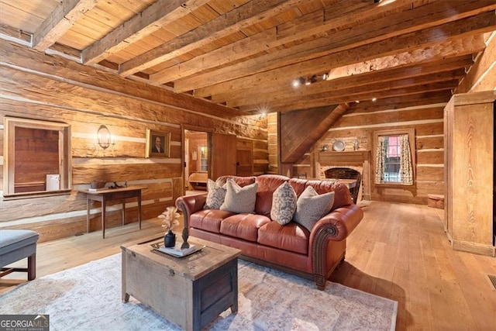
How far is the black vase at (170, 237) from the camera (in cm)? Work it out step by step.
Endpoints: (169, 230), (169, 247)
True size ≈ 14.1 cm
Apparent size = 247 − 230 = 17 px
Focal length ≈ 230 px
Depth = focal length × true size ÷ apparent size = 230 × 14.1 ÷ 17 = 190.8 cm
